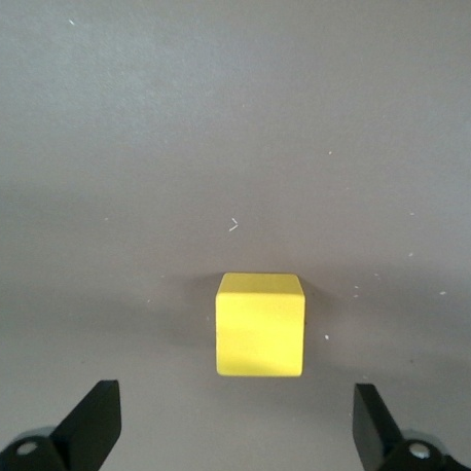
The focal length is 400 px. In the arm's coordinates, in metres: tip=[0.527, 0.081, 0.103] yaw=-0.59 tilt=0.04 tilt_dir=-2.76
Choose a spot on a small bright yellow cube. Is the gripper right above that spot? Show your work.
Small bright yellow cube: pixel (260, 308)
Going straight down, the gripper lands at: (249, 339)
Error right in the picture: about 0.007 m
Error up in the picture: about 0.019 m
Picture right, in the arm's axes = (cos(yaw), sin(yaw)) = (cos(-0.59), sin(-0.59)) = (0.831, -0.556)
Picture up, in the arm's axes = (-sin(yaw), cos(yaw)) = (0.556, 0.831)
Move = error right * picture right + error up * picture up = 0.007 * (0.831, -0.556) + 0.019 * (0.556, 0.831) = (0.016, 0.012) m
Target = tip + move = (0.527, 0.081) + (0.016, 0.012) = (0.543, 0.093) m
Length of the move = sqrt(0.016^2 + 0.012^2) = 0.02000 m
Lined up (within 0.02 m)? 0.02000 >= 0.02, so no
